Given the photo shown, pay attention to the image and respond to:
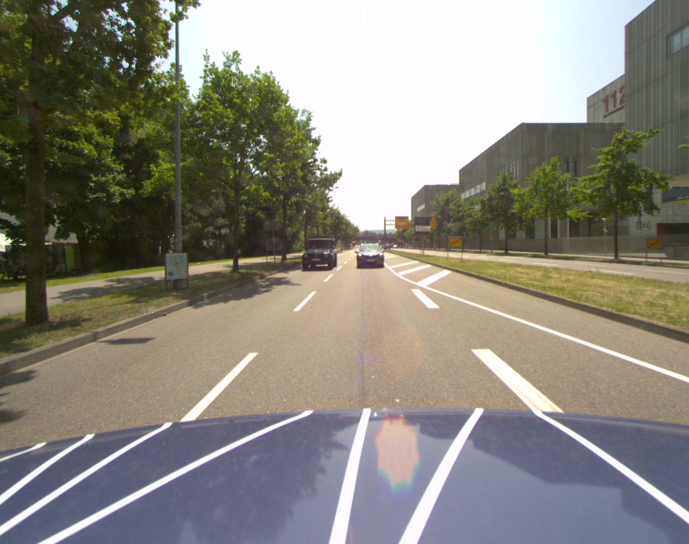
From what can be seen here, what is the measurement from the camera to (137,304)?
31.6 ft

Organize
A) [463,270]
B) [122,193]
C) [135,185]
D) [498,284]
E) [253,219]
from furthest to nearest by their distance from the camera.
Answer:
[253,219] → [135,185] → [122,193] → [463,270] → [498,284]

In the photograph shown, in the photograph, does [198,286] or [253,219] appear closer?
[198,286]

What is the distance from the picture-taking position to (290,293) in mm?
11408

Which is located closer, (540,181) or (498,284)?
(498,284)

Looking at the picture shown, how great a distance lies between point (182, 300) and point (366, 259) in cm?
1194

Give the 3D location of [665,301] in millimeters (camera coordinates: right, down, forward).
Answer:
(7201, 664, 6990)

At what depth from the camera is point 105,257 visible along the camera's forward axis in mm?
26352

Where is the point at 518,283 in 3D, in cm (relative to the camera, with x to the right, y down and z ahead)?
(579, 36, 1064)

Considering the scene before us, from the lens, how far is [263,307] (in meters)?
9.36

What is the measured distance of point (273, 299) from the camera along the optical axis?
10384 mm

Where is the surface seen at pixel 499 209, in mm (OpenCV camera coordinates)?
(20857, -8390, 42288)

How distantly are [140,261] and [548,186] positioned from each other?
38349mm

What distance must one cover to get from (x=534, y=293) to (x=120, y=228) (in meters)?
23.4

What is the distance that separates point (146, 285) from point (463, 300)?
38.2ft

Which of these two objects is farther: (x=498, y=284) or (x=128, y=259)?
(x=128, y=259)

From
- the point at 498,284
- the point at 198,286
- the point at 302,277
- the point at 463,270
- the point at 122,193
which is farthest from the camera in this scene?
the point at 122,193

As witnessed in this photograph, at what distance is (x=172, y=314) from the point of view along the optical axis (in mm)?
8437

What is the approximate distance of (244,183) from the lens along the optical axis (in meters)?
15.4

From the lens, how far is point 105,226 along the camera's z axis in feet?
60.9

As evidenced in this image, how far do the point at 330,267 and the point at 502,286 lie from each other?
10974 mm

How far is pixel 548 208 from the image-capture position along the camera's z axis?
31563 mm

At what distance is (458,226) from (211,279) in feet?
185
